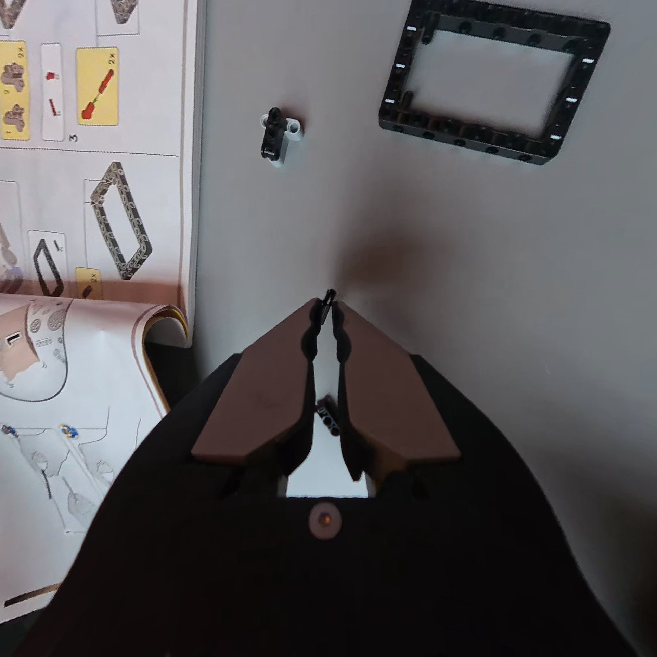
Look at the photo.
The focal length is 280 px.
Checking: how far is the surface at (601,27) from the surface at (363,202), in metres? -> Looks like 0.121 metres.
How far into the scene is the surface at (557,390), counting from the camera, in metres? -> Roughly 0.154 metres from the viewpoint.
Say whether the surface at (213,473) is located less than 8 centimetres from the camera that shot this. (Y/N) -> Y
